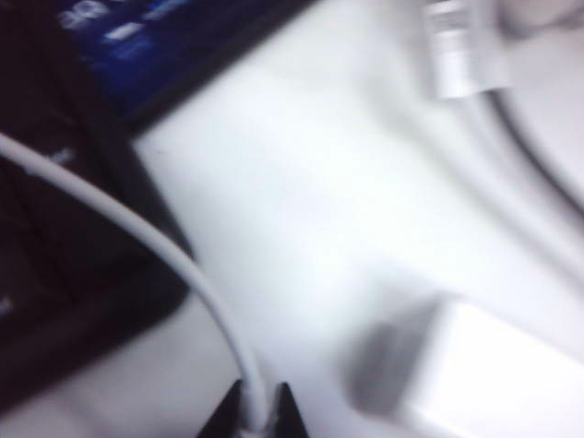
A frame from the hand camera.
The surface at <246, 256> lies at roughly 13.5 cm from the camera.
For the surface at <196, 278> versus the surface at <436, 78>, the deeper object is the surface at <436, 78>.
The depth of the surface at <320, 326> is 13.0 cm.
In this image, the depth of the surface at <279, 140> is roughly 15.2 cm.
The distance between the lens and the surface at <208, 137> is 14.9 cm.
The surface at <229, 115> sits 15.4 cm from the camera.
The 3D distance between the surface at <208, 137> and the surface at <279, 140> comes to 2.5 cm.
